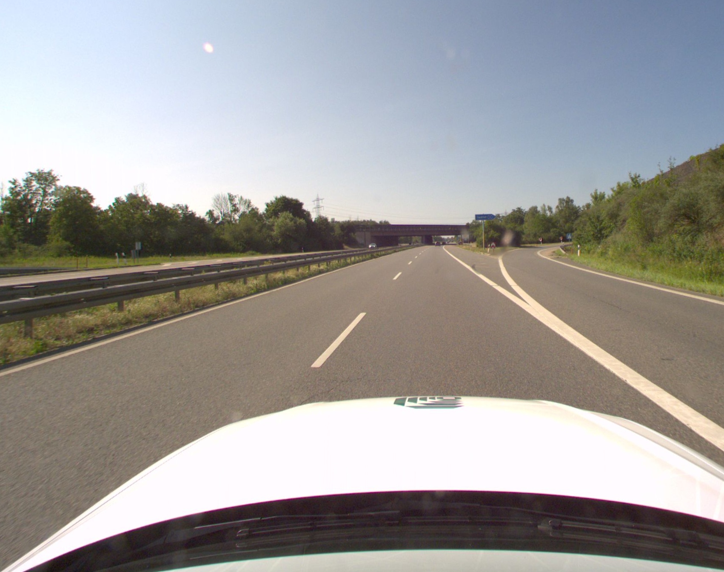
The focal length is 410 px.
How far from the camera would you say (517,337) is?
638 cm

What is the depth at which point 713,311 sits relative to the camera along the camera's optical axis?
25.6 ft

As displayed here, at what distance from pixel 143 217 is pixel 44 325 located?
8598 cm

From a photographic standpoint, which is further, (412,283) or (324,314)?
(412,283)

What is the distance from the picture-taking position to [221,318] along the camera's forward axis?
9.03 m

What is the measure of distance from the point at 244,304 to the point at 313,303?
1.73m

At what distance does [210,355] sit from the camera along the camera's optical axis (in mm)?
6146

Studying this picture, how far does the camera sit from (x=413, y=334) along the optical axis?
690 cm

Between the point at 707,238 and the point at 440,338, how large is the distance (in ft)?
62.5

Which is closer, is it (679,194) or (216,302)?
(216,302)

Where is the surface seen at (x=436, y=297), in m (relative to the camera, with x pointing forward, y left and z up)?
(11.13, -2.08, -0.30)

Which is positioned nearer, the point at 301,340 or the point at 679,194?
the point at 301,340

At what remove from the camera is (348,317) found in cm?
865

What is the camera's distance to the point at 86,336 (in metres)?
8.07

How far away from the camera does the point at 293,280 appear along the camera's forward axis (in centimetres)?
1788

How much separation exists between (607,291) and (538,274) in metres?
6.30

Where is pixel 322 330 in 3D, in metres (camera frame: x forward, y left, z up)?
(7.41, 0.62, -0.73)

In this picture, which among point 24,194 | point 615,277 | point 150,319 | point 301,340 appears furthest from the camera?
point 24,194

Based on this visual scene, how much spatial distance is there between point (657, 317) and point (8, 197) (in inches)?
4117

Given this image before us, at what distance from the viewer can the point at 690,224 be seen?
61.0ft

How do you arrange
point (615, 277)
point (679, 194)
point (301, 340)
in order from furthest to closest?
point (679, 194), point (615, 277), point (301, 340)

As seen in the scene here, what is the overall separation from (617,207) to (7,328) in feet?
129

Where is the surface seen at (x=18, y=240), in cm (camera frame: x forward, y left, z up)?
(8383, 6061, 869)
